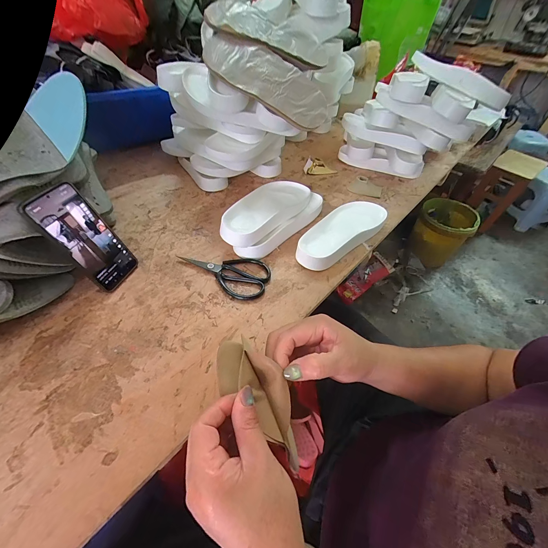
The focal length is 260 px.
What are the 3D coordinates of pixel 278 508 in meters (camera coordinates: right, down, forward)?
(0.003, 0.164, 0.184)

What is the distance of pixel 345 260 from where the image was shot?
20.23 inches

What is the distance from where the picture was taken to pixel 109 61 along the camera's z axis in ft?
1.910

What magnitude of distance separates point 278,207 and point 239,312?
0.791 feet

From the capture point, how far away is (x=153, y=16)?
2.277ft

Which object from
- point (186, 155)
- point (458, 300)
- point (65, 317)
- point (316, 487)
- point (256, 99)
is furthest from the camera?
point (458, 300)

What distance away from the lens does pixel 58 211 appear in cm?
36.6

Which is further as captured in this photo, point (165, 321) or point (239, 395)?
point (165, 321)

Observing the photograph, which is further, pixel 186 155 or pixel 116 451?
pixel 186 155

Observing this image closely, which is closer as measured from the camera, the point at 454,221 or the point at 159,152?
the point at 159,152

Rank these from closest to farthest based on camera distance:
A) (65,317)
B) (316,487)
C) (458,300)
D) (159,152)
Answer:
(316,487) → (65,317) → (159,152) → (458,300)

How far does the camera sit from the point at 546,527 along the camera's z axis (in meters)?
0.140

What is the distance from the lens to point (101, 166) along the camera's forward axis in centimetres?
67.5

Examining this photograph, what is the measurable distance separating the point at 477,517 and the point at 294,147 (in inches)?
33.86

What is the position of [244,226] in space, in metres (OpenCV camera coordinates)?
(-0.055, -0.088, 0.486)

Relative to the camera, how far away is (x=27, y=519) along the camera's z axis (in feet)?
0.842

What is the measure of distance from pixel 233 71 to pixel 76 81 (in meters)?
0.245

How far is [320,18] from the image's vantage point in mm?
614

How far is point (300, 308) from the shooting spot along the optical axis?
436 mm

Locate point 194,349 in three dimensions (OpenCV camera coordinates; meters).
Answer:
(-0.115, 0.109, 0.380)

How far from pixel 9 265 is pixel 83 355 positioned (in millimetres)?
162

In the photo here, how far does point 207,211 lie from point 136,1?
0.523 metres

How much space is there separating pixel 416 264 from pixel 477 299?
340 millimetres
